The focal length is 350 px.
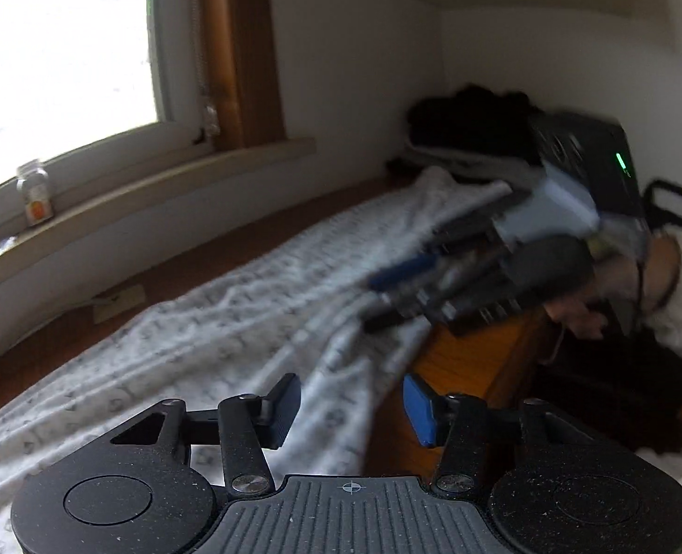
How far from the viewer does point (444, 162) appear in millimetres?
692

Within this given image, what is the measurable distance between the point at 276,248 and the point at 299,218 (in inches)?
4.37

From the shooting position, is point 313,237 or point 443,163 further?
point 443,163

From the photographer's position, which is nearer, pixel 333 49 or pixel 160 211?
pixel 160 211

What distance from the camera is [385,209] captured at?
49.5 centimetres

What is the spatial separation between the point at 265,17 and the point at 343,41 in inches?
7.63

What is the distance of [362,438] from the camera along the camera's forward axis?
159 mm

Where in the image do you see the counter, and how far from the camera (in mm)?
(475, 351), 227 mm

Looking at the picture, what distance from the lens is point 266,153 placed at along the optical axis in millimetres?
479

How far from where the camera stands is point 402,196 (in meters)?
0.547

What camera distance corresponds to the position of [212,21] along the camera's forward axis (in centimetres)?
40.4

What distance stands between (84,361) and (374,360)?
249mm

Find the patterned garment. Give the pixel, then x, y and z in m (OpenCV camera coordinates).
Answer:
(232, 314), at (-0.089, 0.030, 0.275)

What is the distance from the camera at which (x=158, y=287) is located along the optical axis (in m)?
0.369

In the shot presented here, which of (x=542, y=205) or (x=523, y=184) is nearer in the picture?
(x=542, y=205)

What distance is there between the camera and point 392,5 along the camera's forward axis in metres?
0.626

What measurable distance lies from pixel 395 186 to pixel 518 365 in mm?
498

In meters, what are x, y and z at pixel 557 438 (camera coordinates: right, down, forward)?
(0.057, 0.042, 0.073)

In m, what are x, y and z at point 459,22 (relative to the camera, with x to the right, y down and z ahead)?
(0.314, -0.707, 0.730)
